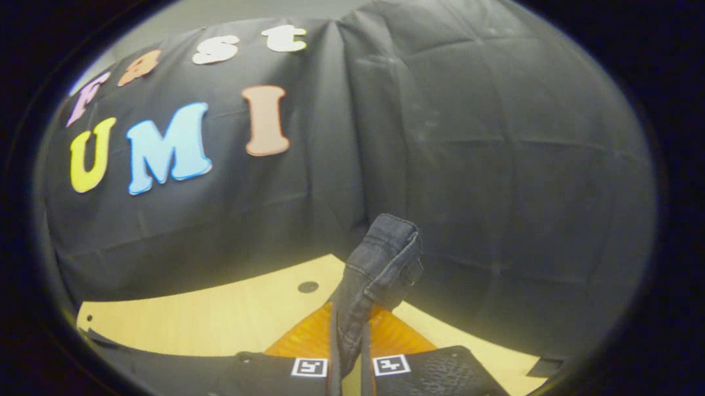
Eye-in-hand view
Depth order question: does point column 391, row 353 come after point column 403, row 177 going away from the camera? (Y/N)

N

What's the 3D distance point column 283, row 324 to point column 224, row 283? Tell me briefly.

Looks like 40.1 cm.

Could you estimate how far point column 390, row 79 is from the camera? Answer in a sentence.

It's roughly 58.1 cm from the lens.

